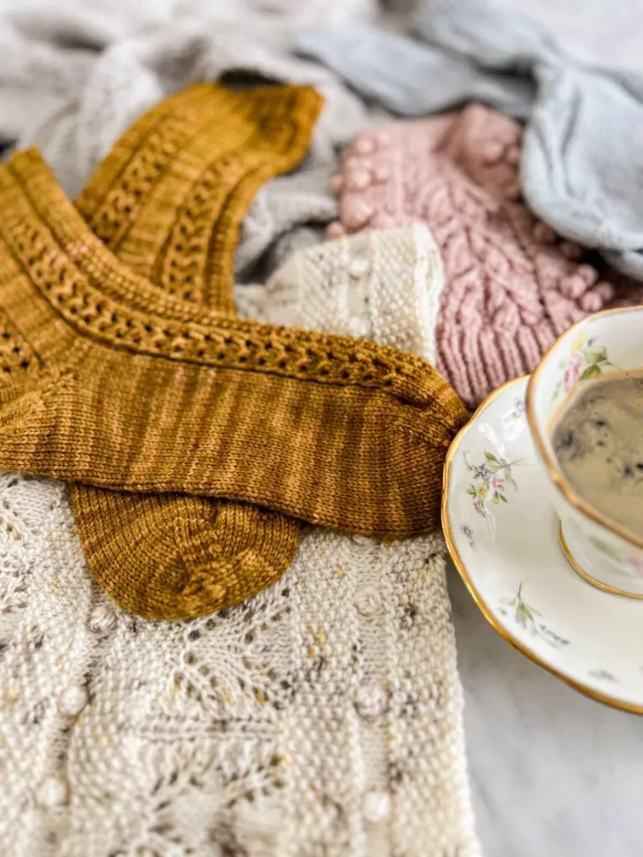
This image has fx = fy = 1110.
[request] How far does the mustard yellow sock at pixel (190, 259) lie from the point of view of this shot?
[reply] approximately 53.0 cm
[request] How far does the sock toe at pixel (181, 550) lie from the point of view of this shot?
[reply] approximately 44.0 cm
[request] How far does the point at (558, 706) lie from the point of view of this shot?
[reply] approximately 42.3 cm
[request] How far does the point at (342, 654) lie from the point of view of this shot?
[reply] approximately 42.3 cm
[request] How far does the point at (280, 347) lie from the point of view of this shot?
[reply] approximately 48.2 cm
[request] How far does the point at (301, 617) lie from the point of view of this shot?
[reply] approximately 43.3 cm
